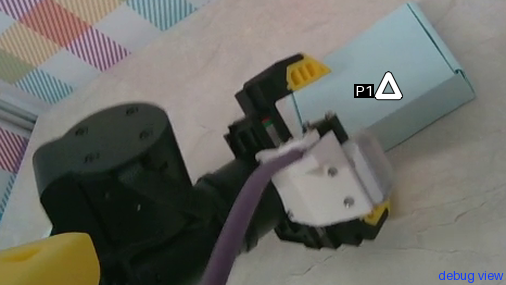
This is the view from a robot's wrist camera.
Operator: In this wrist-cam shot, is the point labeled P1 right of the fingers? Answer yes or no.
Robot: Yes
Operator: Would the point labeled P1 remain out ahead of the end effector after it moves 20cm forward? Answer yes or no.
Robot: Yes
